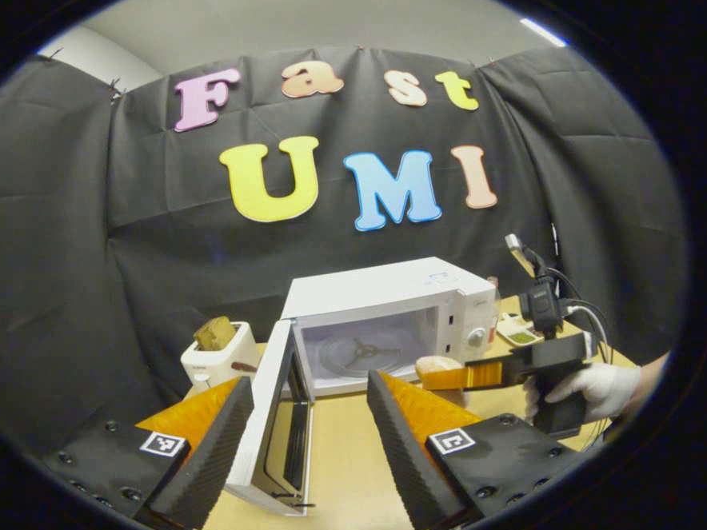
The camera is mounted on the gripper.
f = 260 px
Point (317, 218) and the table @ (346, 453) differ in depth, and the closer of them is the table @ (346, 453).
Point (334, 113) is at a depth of 33 inches.
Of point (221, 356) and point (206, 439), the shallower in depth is point (206, 439).
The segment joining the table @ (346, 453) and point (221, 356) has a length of 14 inches.
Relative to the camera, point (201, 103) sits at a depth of 27 inches.
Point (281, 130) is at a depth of 31 inches.
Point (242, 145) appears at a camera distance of 30 inches.
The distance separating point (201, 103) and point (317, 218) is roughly 29 inches.
